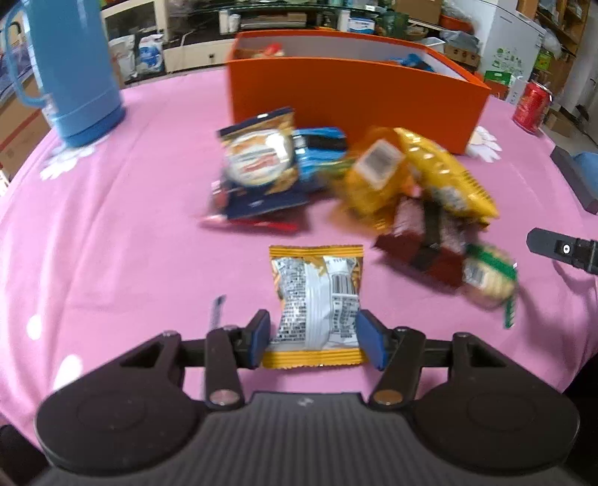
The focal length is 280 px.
pink cloth pixel: x=112, y=223
